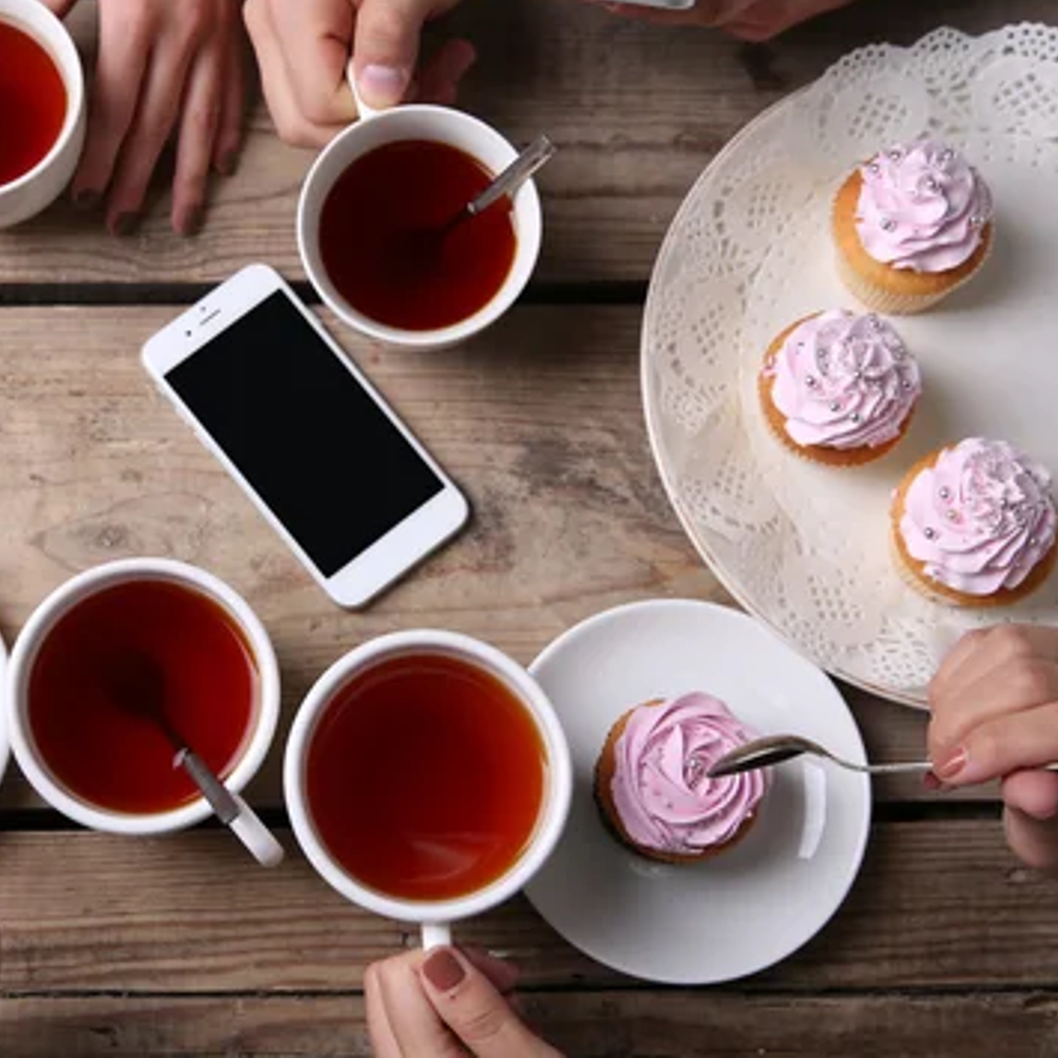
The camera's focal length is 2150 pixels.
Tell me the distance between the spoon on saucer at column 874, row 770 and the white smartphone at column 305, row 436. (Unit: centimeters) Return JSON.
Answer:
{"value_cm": 23.6}
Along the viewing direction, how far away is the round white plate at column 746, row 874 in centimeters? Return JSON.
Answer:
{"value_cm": 76.0}
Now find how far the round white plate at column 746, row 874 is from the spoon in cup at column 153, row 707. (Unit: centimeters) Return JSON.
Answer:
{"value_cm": 21.8}
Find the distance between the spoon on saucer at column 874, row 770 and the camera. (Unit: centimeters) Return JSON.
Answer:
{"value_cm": 72.9}
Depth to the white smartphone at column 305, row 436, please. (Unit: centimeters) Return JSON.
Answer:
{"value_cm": 80.1}
